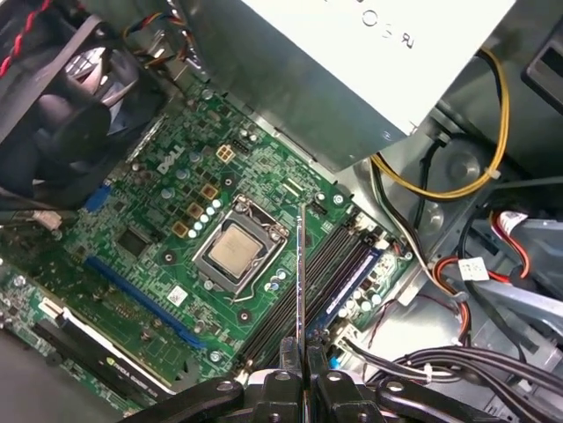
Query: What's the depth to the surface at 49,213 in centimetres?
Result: approximately 24.3 cm
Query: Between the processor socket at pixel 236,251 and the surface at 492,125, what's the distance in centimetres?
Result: approximately 21.5 cm
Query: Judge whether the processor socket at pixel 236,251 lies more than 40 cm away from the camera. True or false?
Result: false
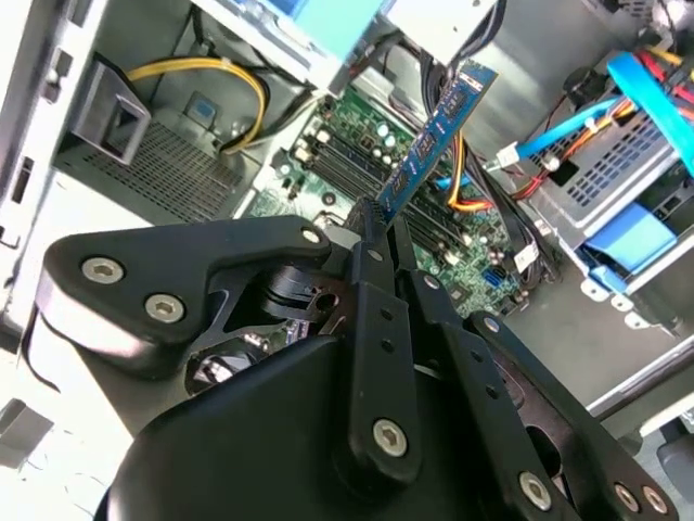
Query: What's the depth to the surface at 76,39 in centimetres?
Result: approximately 16.9 cm
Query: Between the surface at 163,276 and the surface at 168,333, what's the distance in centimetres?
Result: approximately 1.4 cm
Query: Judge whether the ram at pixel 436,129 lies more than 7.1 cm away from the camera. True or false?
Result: true
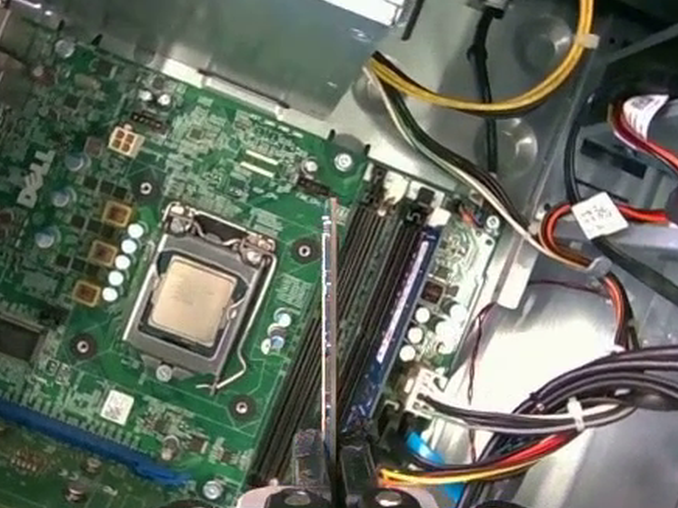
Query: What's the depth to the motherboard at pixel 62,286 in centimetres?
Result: approximately 26.4 cm
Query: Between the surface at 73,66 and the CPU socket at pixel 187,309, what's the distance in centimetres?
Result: approximately 11.9 cm
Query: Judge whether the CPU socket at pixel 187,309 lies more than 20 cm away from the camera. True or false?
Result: true
